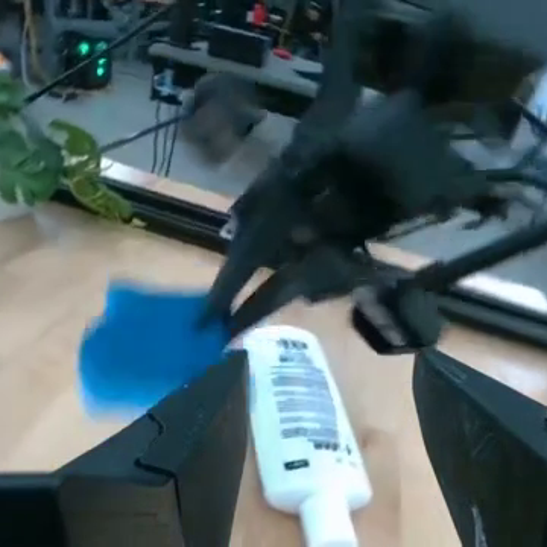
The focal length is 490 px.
Looking at the blue sponge, you'd find the gripper off to the right in this shot.
The move from the white bottle at 315,480 to the blue sponge at 146,350 in camera left/right, up/down and forward/back is 8.1 cm to the left, 8.2 cm up and 5.4 cm back.
